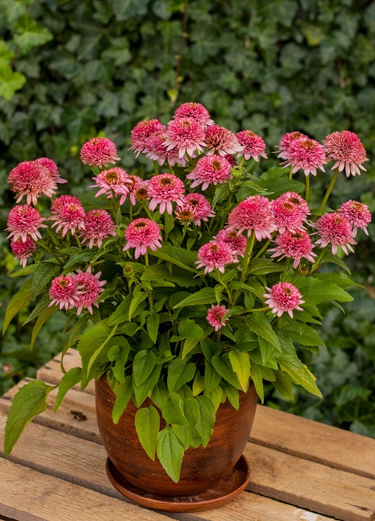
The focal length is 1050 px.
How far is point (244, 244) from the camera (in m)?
1.409
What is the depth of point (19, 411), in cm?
152.1
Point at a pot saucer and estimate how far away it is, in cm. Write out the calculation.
Location: (185, 501)
Endpoints: (119, 492), (245, 486)
Size in the image = sqrt((245 - 119)^2 + (492 - 486)^2) = 126 px
True size: about 18.8 cm
Depth = focal length * true size / size in the image = 1050 * 18.8 / 126 = 156.7 cm
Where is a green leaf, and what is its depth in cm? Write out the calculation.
Location: (25, 411)
Endpoints: (4, 455), (41, 381)
Size in the image = sqrt((41 - 4)^2 + (455 - 381)^2) = 83 px
True size: about 12.0 cm
Depth = focal length * true size / size in the image = 1050 * 12.0 / 83 = 151.8 cm
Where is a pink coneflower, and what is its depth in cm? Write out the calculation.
Location: (253, 217)
Endpoints: (230, 213), (274, 221)
Size in the image = sqrt((274 - 230)^2 + (221 - 213)^2) = 45 px
True size: about 5.7 cm
Depth = focal length * true size / size in the image = 1050 * 5.7 / 45 = 133.0 cm
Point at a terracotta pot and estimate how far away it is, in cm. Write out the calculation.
Location: (193, 460)
Endpoints: (103, 444), (244, 448)
Size in the image = sqrt((244 - 103)^2 + (448 - 444)^2) = 141 px
True size: about 20.3 cm
Depth = focal length * true size / size in the image = 1050 * 20.3 / 141 = 151.2 cm
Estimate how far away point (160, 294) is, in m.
1.480
